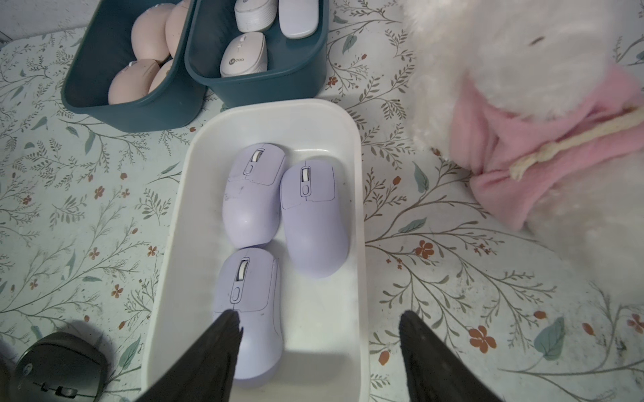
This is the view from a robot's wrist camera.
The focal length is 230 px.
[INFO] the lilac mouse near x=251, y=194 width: 55mm.
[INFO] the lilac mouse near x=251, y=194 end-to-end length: 106mm.
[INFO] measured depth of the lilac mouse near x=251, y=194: 221mm.
